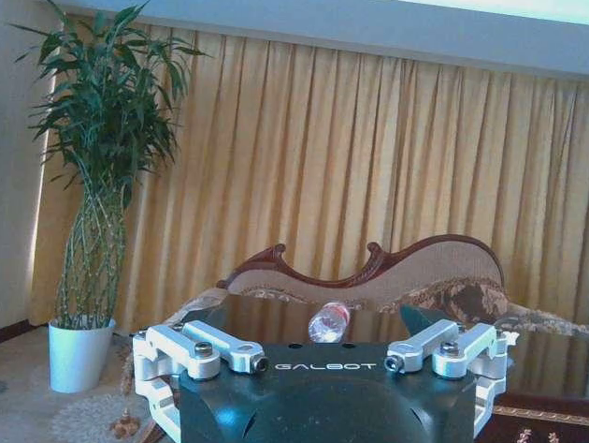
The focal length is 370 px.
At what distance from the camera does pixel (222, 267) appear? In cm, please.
That's 274.6 centimeters.
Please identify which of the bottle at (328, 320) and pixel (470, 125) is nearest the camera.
The bottle at (328, 320), it seems.
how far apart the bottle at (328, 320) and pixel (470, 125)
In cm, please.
They're about 264.1 centimeters apart.
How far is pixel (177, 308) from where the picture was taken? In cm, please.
Roughly 258.2 centimeters.
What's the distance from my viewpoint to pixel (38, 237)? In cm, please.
I'd estimate 267.8 centimeters.
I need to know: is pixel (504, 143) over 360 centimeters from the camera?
no
